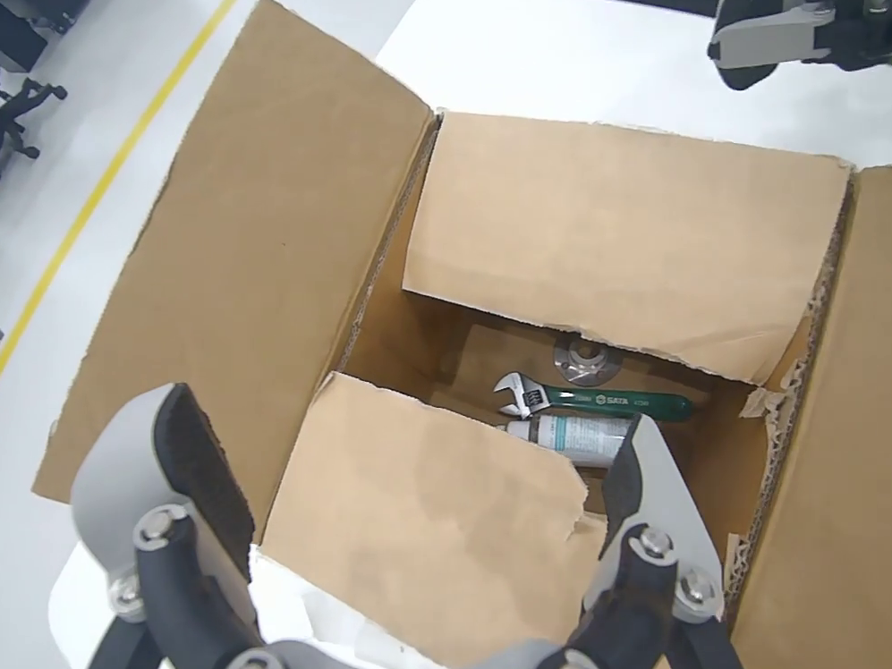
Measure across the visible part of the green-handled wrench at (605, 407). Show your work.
Real size ≈ 13.3 cm
Opposite edges: (513, 394), (686, 419)
Size in the image = √((686 - 513)² + (419 - 394)²) = 175 px
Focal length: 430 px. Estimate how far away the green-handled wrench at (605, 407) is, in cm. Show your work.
Depth = focal length × real size / size in the image = 430 × 13.3 / 175 = 32.7 cm
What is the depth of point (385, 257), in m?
0.28
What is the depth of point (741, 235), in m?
0.21
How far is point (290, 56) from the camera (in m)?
0.25
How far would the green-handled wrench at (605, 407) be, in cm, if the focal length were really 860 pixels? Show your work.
Depth = focal length × real size / size in the image = 860 × 13.3 / 175 = 65.4 cm
